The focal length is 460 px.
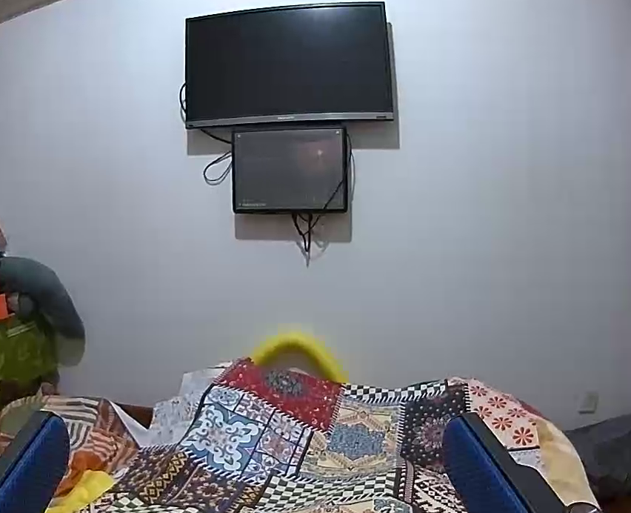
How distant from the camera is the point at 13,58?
1654 mm

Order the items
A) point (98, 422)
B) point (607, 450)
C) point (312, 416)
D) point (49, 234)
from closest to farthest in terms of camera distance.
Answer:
1. point (312, 416)
2. point (98, 422)
3. point (607, 450)
4. point (49, 234)

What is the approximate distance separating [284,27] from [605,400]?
1883 mm

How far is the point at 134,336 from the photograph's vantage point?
171.1 cm

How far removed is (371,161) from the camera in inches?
61.22

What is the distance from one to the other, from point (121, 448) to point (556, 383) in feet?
5.04

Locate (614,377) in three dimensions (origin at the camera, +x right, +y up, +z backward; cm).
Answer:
(123.6, -45.1, -152.7)

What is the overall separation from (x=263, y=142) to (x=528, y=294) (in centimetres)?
108.0

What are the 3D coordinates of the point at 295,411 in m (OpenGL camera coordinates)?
(-0.035, -0.305, -0.874)

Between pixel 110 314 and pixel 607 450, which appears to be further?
pixel 110 314

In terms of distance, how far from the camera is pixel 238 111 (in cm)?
151.4

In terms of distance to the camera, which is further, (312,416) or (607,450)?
(607,450)

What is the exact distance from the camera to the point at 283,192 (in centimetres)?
152.6

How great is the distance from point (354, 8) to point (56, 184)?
1.37 m

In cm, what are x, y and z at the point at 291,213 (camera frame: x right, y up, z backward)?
(-8.3, 15.1, -159.6)

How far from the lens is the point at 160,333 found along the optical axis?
1698 mm

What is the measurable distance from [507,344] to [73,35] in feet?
7.06

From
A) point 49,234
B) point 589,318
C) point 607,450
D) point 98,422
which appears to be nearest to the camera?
point 98,422

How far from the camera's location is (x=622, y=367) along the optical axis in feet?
4.99

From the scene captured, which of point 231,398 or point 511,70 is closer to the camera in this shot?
point 231,398

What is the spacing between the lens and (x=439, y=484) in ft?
2.03

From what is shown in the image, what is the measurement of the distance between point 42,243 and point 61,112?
575 millimetres

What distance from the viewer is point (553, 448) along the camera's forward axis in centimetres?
71.3
